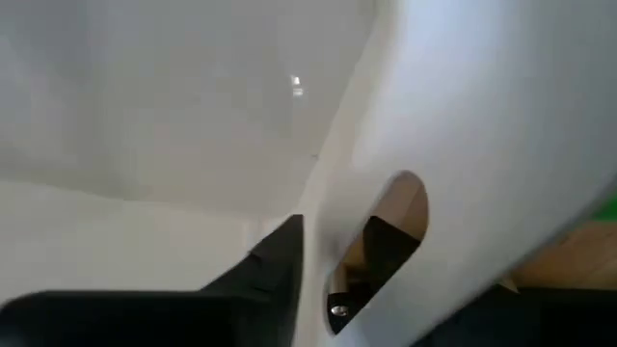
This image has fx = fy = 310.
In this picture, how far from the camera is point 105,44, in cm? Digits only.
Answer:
10.2
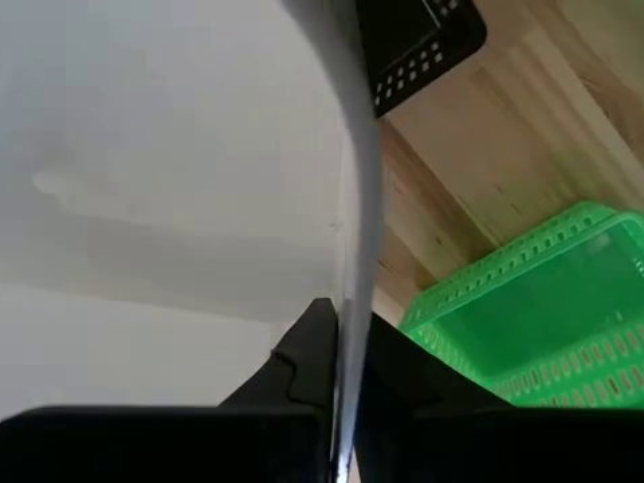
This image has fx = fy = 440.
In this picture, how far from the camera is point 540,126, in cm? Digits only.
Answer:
24.7
